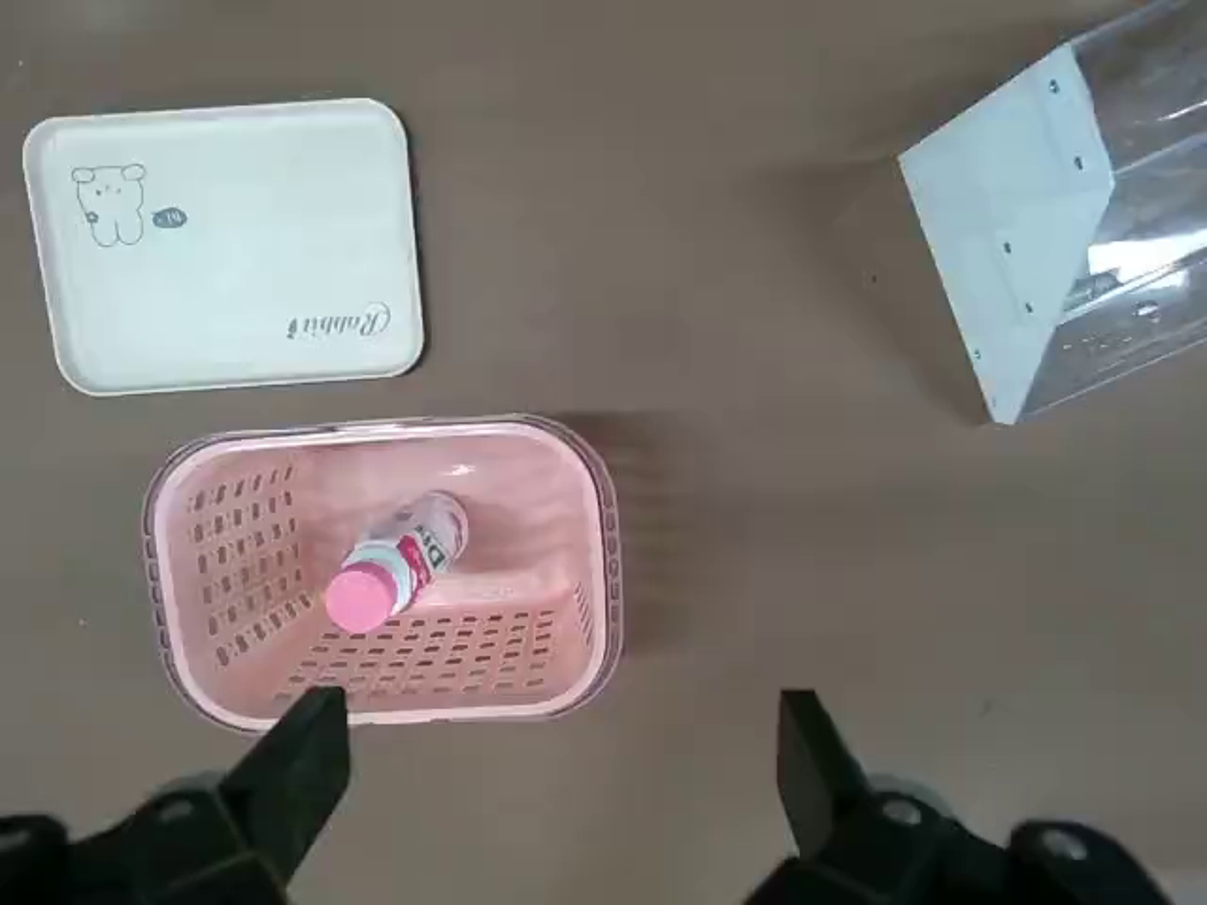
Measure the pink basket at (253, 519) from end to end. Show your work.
Physical span ≈ 29.7 cm
Edge pixels: (151, 584), (618, 561)
Span in the image = √((618 − 151)² + (584 − 561)²) = 468 px
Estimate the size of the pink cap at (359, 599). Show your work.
Physical span ≈ 4.1 cm
Edge pixels: (337, 622), (387, 572)
Span in the image = √((387 − 337)² + (622 − 572)²) = 71 px
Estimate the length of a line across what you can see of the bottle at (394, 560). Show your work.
Physical span ≈ 5.3 cm
Edge pixels: (368, 532), (421, 588)
Span in the image = √((421 − 368)² + (588 − 532)²) = 77 px
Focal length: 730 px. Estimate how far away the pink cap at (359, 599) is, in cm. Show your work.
Depth = focal length × physical span ÷ span in the image = 730 × 4.1 ÷ 71 = 42.2 cm
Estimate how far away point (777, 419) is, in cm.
62.3
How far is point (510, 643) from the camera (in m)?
0.57
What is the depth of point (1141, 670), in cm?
65.4
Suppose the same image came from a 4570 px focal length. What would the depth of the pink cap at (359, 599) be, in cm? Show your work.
Depth = focal length × physical span ÷ span in the image = 4570 × 4.1 ÷ 71 = 263.9 cm
